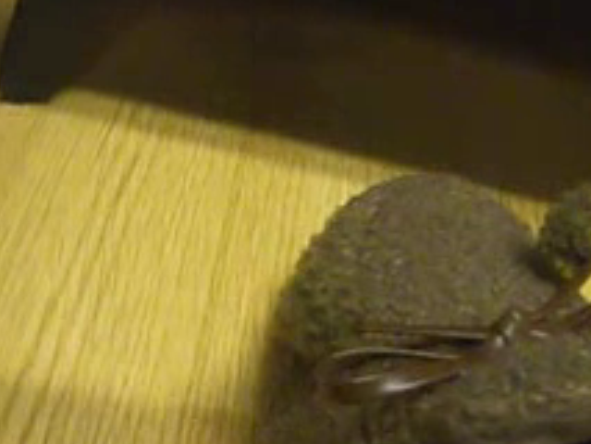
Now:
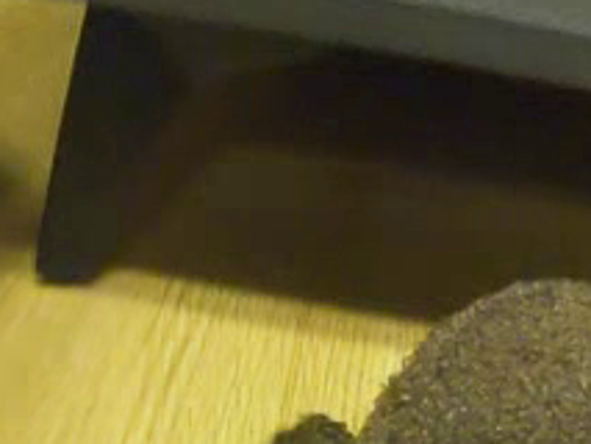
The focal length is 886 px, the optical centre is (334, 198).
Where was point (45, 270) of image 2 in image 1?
[3, 88]
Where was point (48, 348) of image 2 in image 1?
[4, 158]
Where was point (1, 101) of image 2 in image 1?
out of view
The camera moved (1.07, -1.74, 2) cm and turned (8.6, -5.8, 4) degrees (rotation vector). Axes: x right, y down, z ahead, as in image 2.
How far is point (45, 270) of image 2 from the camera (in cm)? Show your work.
Match in image 1: (3, 88)
Lens distortion: too large to triangulate
Depth by eye: about 28.0 cm
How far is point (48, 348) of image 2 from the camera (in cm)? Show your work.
Match in image 1: (4, 158)
Lens distortion: too large to triangulate
Depth by eye: about 25.6 cm
